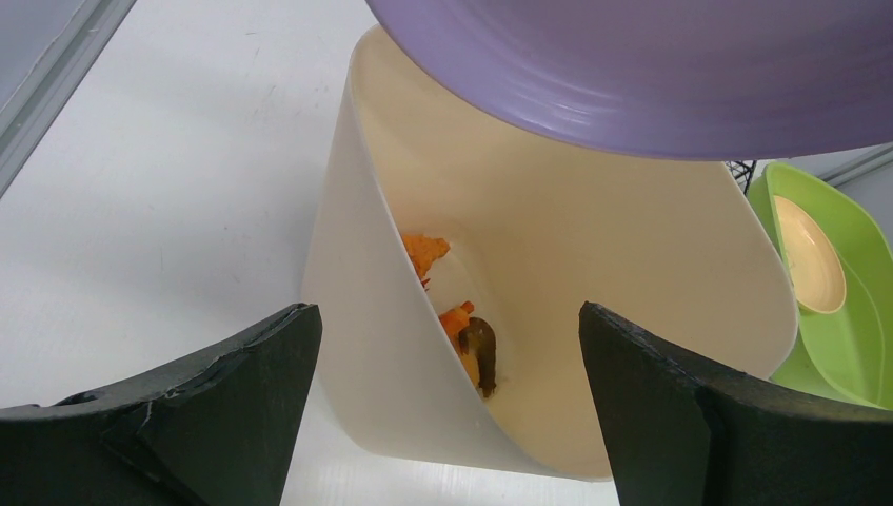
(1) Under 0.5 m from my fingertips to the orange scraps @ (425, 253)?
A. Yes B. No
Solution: A
